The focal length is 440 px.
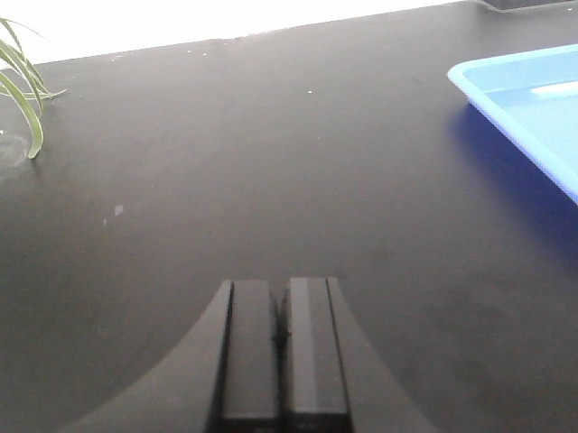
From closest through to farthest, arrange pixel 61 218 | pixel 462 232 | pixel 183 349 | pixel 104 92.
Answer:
pixel 183 349 → pixel 462 232 → pixel 61 218 → pixel 104 92

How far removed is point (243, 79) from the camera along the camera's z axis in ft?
2.01

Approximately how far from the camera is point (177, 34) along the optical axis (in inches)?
31.00

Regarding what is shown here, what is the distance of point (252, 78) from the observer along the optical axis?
613 millimetres

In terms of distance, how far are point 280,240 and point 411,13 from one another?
57.9 cm

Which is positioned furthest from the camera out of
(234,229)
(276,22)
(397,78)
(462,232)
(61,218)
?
(276,22)

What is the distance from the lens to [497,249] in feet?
0.97

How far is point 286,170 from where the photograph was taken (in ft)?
1.34

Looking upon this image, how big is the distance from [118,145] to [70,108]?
6.37 inches

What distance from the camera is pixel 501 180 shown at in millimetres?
352

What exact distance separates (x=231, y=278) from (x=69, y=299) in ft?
0.37

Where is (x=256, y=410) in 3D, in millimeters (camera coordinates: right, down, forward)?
(-4, 35, 74)

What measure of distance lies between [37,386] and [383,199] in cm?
26.4

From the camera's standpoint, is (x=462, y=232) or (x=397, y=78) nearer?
(x=462, y=232)

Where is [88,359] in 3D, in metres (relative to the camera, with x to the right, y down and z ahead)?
(-0.114, 0.096, 0.268)

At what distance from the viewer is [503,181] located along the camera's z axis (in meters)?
0.35

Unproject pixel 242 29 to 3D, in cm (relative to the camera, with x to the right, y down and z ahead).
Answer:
(-6.5, -29.8, 78.5)

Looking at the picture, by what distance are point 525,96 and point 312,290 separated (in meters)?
0.45

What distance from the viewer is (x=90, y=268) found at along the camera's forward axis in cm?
33.5

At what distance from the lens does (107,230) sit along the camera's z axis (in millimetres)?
370

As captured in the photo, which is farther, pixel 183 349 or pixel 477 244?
pixel 477 244

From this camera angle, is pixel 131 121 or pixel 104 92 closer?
pixel 131 121

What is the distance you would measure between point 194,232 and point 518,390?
23.8 cm
